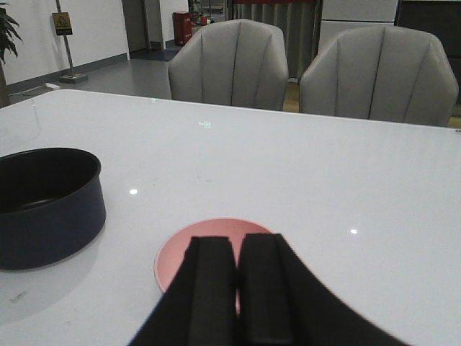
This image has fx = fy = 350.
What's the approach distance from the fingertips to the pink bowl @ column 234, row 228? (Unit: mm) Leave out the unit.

257

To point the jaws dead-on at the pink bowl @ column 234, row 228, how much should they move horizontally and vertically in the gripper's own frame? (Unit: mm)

2 to the right; 140 down

